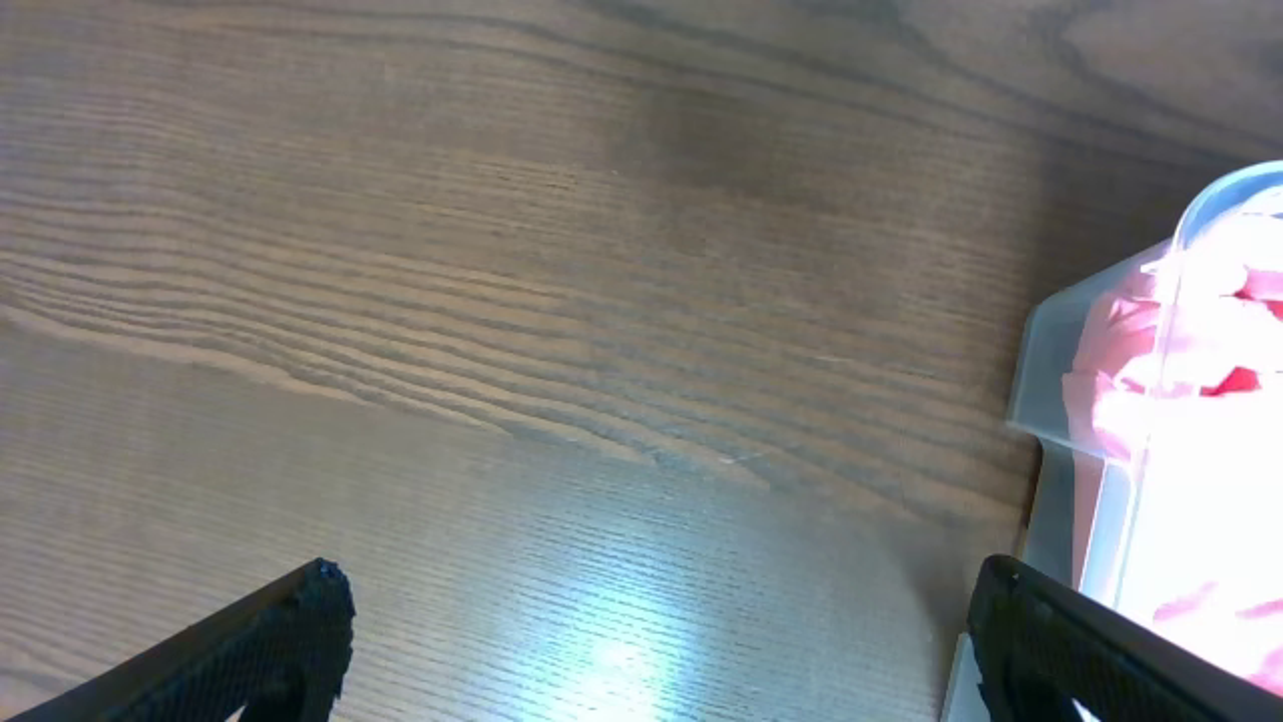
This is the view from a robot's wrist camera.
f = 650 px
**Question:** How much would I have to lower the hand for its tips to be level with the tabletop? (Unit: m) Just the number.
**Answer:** 0.239

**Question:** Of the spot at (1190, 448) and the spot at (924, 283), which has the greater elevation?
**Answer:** spot at (1190, 448)

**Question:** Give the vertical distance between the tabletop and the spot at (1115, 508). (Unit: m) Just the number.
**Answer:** 0.123

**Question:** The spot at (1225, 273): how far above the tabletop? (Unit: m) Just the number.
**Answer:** 0.115

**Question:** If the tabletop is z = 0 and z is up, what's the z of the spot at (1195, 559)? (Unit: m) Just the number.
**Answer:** 0.088

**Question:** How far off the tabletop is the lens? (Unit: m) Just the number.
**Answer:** 0.335

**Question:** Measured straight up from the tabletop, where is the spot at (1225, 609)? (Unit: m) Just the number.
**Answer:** 0.083

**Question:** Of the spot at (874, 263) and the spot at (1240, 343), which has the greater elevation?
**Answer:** spot at (1240, 343)

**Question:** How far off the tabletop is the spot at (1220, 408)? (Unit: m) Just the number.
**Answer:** 0.100

